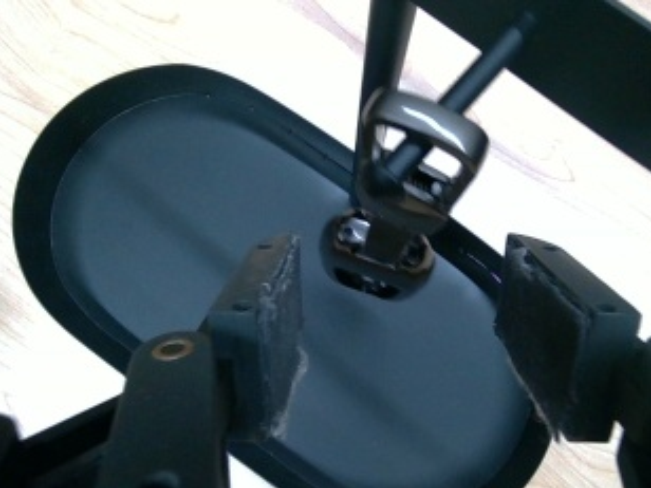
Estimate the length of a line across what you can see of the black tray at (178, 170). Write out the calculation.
Physical size ≈ 29.8 cm
Opposite edges: (42, 133), (534, 469)
Size in the image = sqrt((534 - 42)^2 + (469 - 133)^2) = 596 px
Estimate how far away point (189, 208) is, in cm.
25.6
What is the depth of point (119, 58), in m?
0.271
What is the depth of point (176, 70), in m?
0.245
